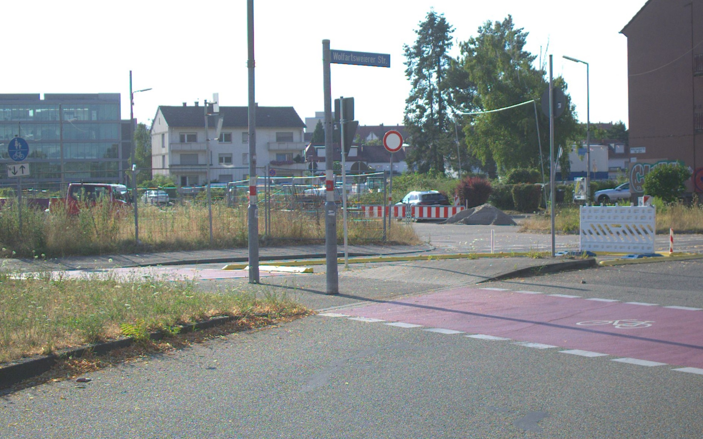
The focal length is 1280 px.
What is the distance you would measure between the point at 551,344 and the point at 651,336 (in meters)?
1.20

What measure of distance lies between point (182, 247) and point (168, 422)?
22.3m

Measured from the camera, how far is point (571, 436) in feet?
25.5

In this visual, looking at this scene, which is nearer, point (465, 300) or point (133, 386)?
point (133, 386)

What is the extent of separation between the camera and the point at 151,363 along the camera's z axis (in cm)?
1094

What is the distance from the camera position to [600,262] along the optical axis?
23137mm

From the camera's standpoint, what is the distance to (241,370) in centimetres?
1057

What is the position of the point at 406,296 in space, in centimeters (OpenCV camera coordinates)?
(74, 104, 1723)

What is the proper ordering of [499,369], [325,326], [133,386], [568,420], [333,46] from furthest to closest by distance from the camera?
[333,46] > [325,326] > [499,369] > [133,386] > [568,420]

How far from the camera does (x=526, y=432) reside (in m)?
7.85

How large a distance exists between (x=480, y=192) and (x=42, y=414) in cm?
6195

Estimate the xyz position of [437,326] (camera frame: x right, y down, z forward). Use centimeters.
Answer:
(92, 114, 1368)

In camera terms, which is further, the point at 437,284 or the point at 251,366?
the point at 437,284

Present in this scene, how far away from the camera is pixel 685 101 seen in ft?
209

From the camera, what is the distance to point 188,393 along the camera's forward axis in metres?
9.41

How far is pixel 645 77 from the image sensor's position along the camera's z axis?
216 feet

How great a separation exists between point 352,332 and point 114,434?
18.1 feet

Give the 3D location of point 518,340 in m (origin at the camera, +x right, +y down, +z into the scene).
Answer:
(1.63, 1.17, 12.51)

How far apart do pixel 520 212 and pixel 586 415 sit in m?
50.1

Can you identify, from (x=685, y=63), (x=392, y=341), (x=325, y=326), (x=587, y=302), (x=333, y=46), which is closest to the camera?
(x=392, y=341)

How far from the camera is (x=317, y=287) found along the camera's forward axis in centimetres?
1889

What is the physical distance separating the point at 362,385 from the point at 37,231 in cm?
2194
